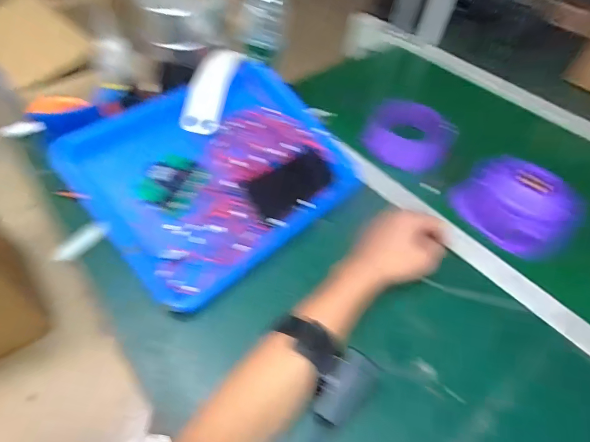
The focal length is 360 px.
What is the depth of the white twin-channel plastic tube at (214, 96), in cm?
52.0
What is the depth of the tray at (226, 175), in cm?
49.4
